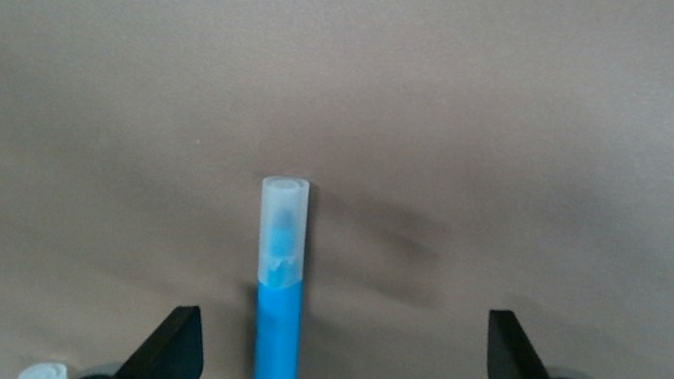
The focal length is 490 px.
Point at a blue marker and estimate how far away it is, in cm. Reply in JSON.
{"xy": [285, 195], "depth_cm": 16.3}
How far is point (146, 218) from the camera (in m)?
0.17
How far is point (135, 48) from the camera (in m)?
0.16
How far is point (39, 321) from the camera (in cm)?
18.4
